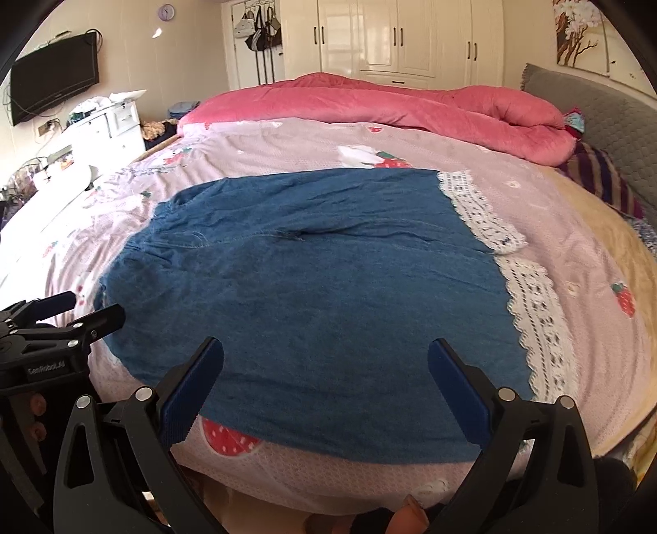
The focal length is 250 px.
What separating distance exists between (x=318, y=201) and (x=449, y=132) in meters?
0.56

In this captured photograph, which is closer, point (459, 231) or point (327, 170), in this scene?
point (459, 231)

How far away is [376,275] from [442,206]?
0.609 ft

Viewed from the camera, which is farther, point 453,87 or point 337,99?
point 453,87

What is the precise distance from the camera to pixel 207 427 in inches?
5.79

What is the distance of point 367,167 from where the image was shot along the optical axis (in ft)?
1.36

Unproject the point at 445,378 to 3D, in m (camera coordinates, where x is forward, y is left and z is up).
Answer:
(0.087, -0.048, -0.043)

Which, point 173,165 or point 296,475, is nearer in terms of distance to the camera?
point 296,475

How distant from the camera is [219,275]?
0.23m

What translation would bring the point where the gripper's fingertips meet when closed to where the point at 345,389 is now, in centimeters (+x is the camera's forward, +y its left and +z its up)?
(2.1, -1.2, -4.0)

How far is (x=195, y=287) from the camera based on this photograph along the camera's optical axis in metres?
0.22

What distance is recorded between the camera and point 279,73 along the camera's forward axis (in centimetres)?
250.6

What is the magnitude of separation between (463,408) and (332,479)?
0.11 m

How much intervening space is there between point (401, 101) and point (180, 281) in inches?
29.05

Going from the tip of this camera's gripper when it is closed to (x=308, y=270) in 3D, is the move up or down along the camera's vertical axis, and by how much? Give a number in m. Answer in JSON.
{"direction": "up", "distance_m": 0.037}

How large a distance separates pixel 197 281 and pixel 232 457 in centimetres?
16.4

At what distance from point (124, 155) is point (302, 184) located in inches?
64.89

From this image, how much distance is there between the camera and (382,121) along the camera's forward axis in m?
0.64

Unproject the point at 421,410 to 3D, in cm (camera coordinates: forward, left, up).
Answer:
(13.8, -6.2, -9.1)

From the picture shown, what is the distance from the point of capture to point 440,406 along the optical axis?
0.14 m

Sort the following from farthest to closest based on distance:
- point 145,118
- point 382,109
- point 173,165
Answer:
point 145,118
point 382,109
point 173,165

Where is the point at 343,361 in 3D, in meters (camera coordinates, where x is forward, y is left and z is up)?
(0.163, -0.012, -0.061)

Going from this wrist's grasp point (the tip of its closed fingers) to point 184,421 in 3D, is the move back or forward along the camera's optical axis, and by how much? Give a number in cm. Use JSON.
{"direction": "back", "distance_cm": 6.6}

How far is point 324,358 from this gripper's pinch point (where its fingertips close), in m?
0.04

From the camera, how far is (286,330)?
18.3cm

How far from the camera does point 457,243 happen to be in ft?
0.80

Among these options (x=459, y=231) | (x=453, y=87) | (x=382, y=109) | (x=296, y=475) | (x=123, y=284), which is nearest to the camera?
(x=296, y=475)
